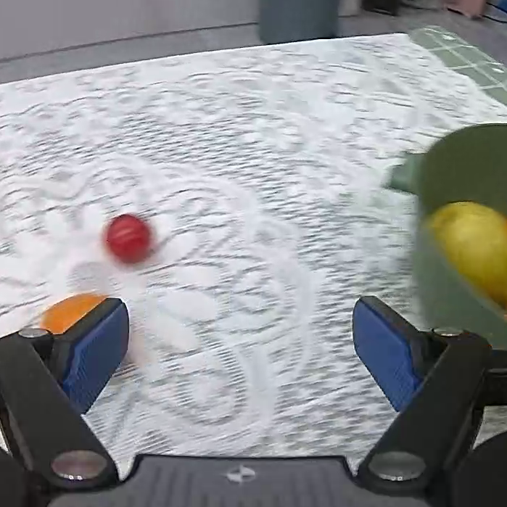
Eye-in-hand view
**Which side of the photo is the small red fruit located at (128, 236) on, left or right?**
left

**After flipping this image so left swaps with right, is the small red fruit located at (128, 236) on the right or left?**
right

